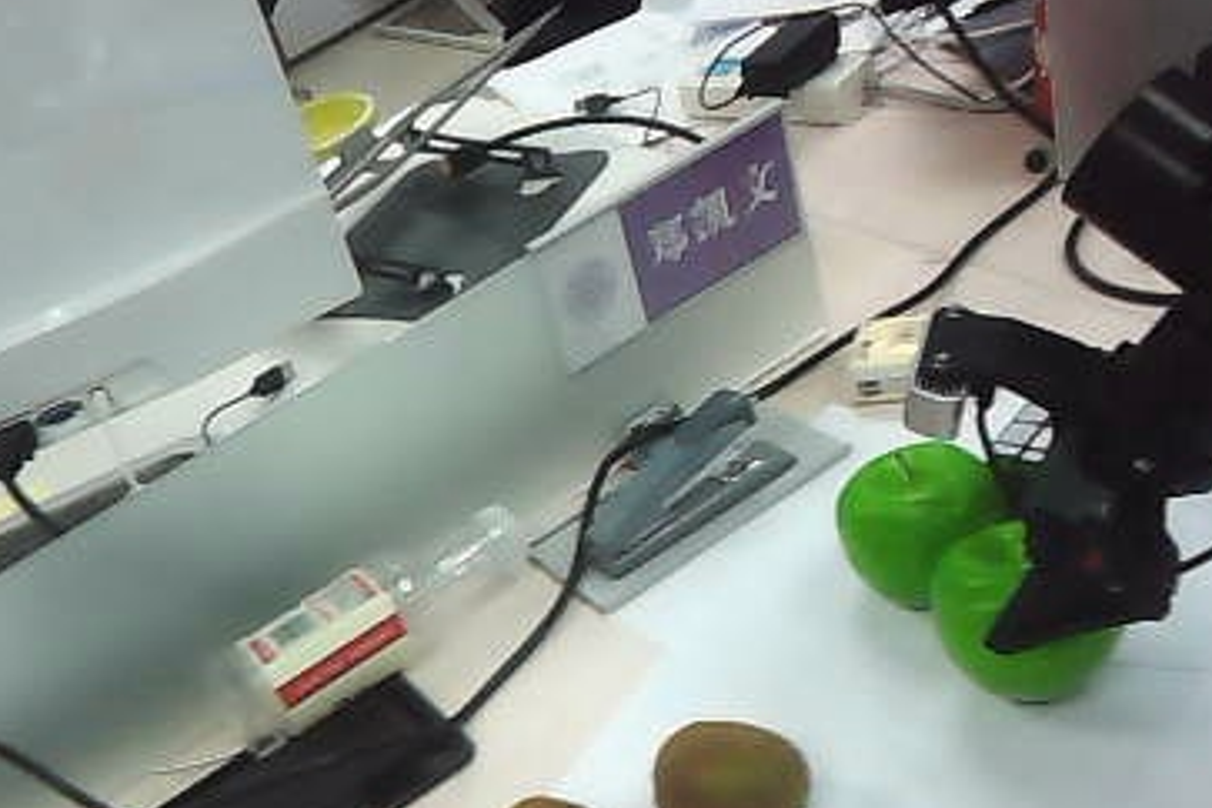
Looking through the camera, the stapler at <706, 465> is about 88.1 cm away.
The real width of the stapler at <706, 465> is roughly 5.3 cm.
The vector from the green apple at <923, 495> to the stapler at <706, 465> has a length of 16.1 cm.
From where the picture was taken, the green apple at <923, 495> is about 74.2 cm away.
